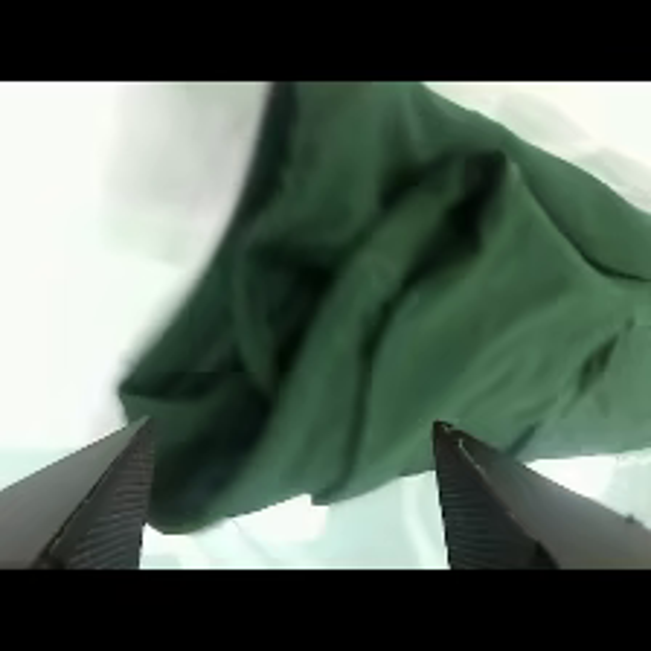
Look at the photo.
Is the spot at [286, 417] nearer than 500 mm to the camera or not? Return a boolean.
Answer: true
How far is the spot at [158, 306] from where the picture was taken? (in millimetres)
Answer: around 238 mm
Give the 3D distance separating the spot at [626, 457] and the spot at [158, 306]. (in millimetres)
Answer: around 428 mm
distance from camera to the spot at [18, 451]? (in millimetres)
Answer: around 230 mm
